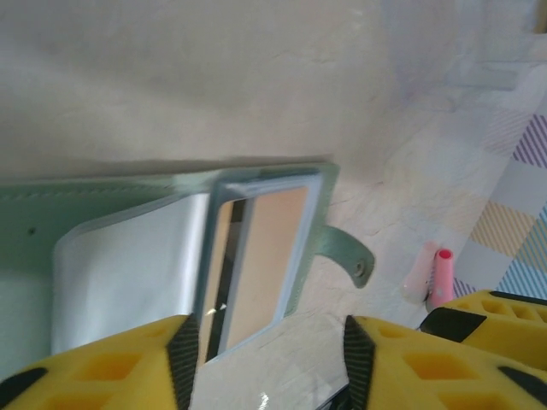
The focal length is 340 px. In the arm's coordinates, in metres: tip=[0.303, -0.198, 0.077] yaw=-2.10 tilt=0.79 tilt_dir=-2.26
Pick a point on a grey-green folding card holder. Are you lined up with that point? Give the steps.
Grey-green folding card holder: at (48, 217)
Spot straight below the gripper: (171, 249)
Gap right in the picture ≈ -0.031 m
Gap up in the picture ≈ 0.027 m
Picture right, in the arm's axes = (cos(yaw), sin(yaw)) = (cos(-2.10), sin(-2.10)) = (-0.505, -0.863)
Picture up, in the arm's axes = (-sin(yaw), cos(yaw)) = (0.863, -0.505)
Move = gap right · picture right + gap up · picture up = -0.031 · (-0.505, -0.863) + 0.027 · (0.863, -0.505) = (0.039, 0.013) m
Goal = tip + move = (0.303, -0.198) + (0.039, 0.013) = (0.342, -0.185) m
Distance to move = √(0.039² + 0.013²) = 0.041 m
Lined up (within 0.02 m)? 0.041 ≥ 0.02, so no
